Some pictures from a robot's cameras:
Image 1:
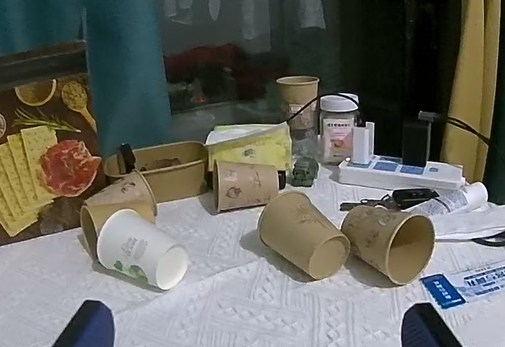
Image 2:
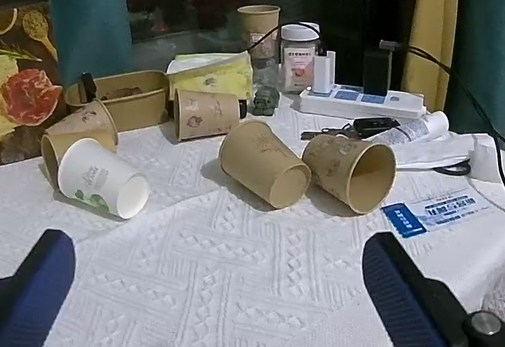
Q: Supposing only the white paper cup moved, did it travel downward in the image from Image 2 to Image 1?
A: yes
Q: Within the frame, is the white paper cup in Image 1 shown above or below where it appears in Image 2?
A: below
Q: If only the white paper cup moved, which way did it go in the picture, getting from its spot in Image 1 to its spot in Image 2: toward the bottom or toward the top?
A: toward the top
